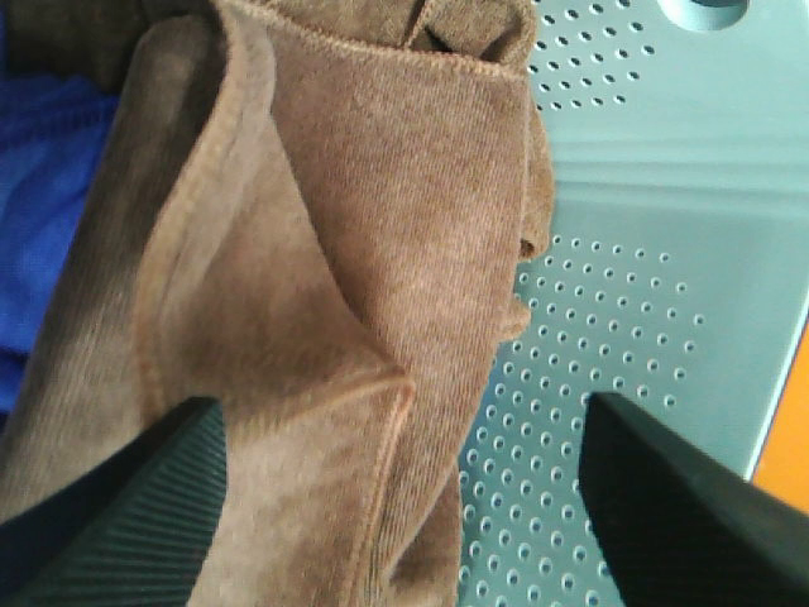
(1) Which is closer to the hand's fingertips, the blue cloth at x=46, y=201 or the grey perforated basket at x=633, y=316?
Solution: The blue cloth.
(2) How big is the sideways gap from the hand to the brown microfibre towel at x=341, y=253, and which way?
Solution: 1.9 cm left.
(3) What up/down adjustment of the end effector, in its own frame, centers it on the brown microfibre towel at x=341, y=253?
Solution: 0.3 cm up.
